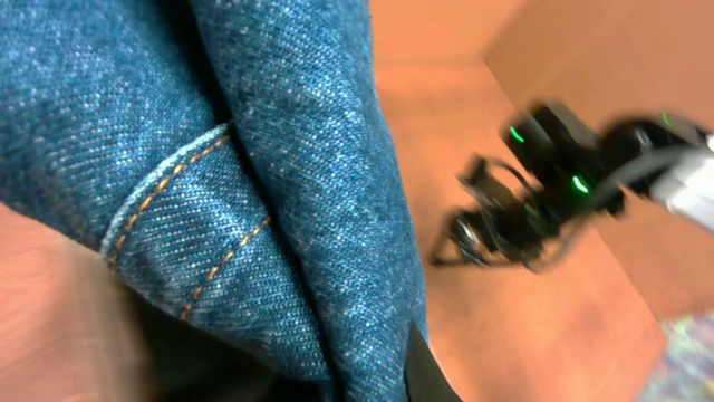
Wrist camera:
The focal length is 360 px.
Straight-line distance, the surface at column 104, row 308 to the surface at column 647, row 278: 98.0 cm.
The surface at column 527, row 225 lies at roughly 39.0 cm from the camera.
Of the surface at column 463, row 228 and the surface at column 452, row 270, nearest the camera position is the surface at column 463, row 228.
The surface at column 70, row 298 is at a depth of 37.5 cm.
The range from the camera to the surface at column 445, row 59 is 85.7 cm.
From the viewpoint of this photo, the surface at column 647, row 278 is 77.5 cm away.
